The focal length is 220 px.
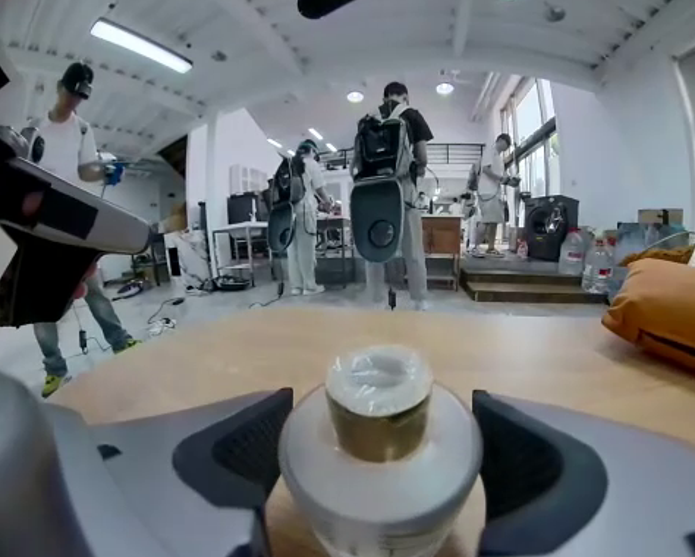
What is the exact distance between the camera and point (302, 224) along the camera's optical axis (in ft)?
6.335

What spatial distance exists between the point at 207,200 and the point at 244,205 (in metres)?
0.551

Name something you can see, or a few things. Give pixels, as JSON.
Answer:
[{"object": "container", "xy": [381, 491]}]

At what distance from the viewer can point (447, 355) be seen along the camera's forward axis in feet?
0.667

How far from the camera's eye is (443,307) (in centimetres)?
160.0

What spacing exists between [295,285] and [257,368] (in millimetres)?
1980

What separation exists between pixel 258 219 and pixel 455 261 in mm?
2523

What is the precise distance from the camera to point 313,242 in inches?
79.87

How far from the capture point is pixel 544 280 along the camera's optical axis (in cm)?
161.5

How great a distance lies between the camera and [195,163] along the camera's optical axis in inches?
125.08

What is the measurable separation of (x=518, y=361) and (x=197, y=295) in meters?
2.836

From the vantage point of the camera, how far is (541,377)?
0.473 feet

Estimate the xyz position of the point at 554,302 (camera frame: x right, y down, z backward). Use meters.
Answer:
(1.733, 0.203, -1.380)

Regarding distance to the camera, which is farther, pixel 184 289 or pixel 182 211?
pixel 182 211

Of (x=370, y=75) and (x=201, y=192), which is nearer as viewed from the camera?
(x=370, y=75)

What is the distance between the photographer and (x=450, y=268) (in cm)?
212.0

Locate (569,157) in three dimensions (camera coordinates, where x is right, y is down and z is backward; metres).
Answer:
(3.117, -1.817, -2.012)
